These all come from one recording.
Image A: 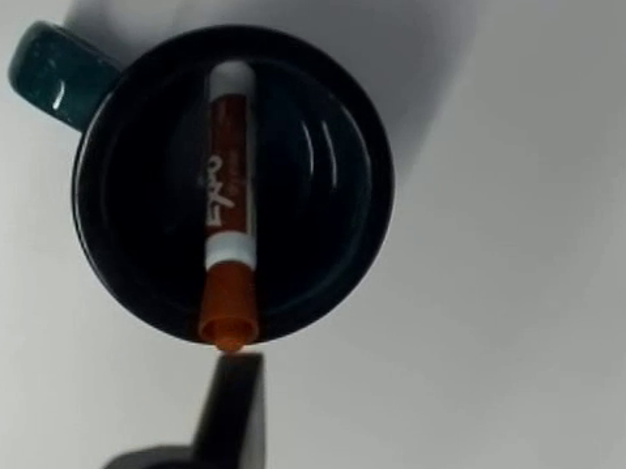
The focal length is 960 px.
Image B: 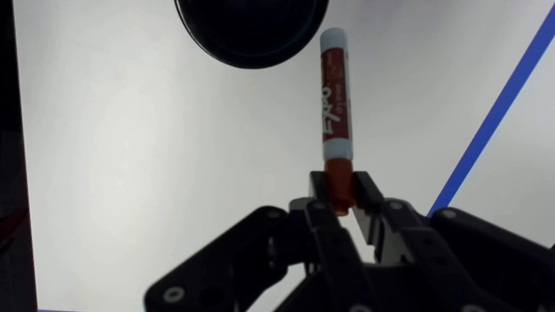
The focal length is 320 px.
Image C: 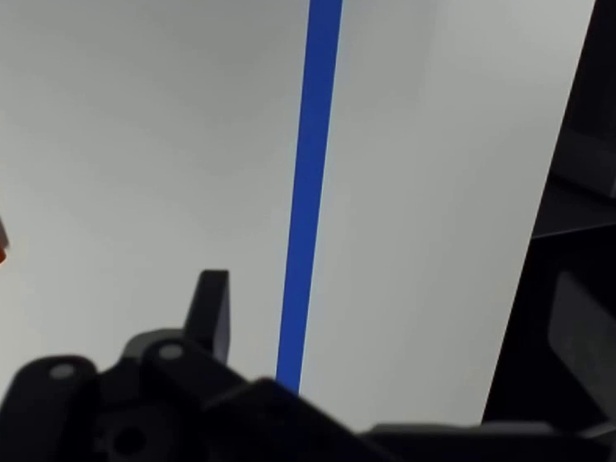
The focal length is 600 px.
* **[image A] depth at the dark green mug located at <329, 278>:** 12.7 inches
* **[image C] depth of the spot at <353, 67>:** 16.2 inches
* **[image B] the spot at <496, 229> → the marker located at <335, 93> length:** 4.1 inches
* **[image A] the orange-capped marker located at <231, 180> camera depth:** 13.1 inches
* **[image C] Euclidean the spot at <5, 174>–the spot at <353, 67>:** 9.1 inches
